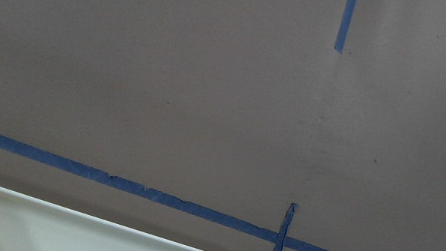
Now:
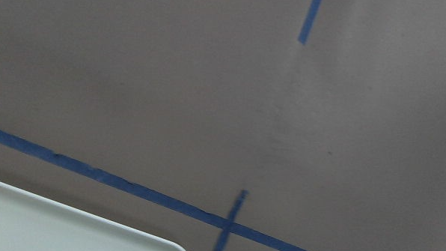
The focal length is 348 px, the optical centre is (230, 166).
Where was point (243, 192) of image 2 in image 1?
[293, 205]
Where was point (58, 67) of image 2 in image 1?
[109, 91]
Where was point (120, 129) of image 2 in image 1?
[171, 149]
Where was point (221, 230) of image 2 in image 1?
[274, 244]
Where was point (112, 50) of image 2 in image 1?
[159, 71]
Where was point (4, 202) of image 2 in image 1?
[65, 228]
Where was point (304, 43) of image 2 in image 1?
[340, 51]
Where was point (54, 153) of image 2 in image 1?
[109, 176]
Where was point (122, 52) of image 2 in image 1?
[168, 72]
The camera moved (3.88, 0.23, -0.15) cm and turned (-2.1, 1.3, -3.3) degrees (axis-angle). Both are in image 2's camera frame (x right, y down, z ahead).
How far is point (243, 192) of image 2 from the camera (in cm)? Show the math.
Same point in image 1: (293, 205)
Lens distortion: small
Without the rotation = (293, 205) rotated by (2.1, -1.3, 3.3) degrees = (283, 195)
Disparity in x = 283 - 243 = 40 px
Pixels from centre = 283 - 230 = 53 px
Depth = (focal length · move right - pixels from centre · move ahead) / disparity = (348 · 3.88 - 53 · (-0.15)) / 40 = (1350.24 - (-7.95)) / 40 = 1358.19 / 40 = 34.0 cm
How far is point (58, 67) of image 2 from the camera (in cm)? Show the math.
Same point in image 1: (109, 91)
Lens distortion: small
Without the rotation = (109, 91) rotated by (2.1, -1.3, 3.3) degrees = (104, 70)
Disparity in x = 104 - 58 = 46 px
Pixels from centre = 104 - 230 = -126 px
Depth = (focal length · move right - pixels from centre · move ahead) / disparity = (348 · 3.88 - (-126) · (-0.15)) / 46 = (1350.24 - 18.9) / 46 = 1331.34 / 46 = 28.9 cm
